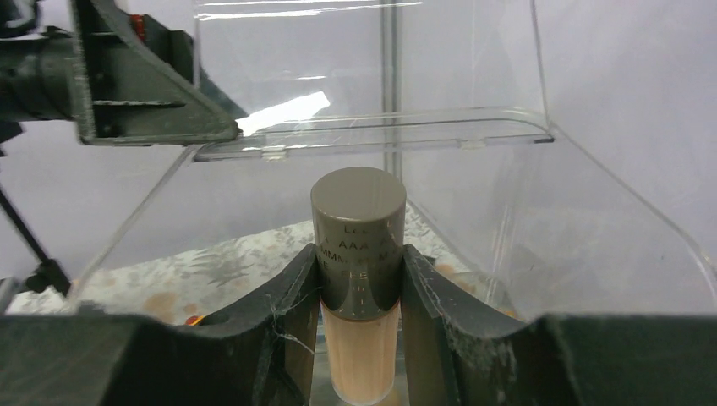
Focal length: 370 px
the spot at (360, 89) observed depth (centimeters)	68.9
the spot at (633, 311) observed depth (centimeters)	35.3
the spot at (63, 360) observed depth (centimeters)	3.2
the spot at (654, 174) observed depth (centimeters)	30.8
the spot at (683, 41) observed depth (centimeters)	27.0
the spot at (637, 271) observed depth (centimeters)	34.0
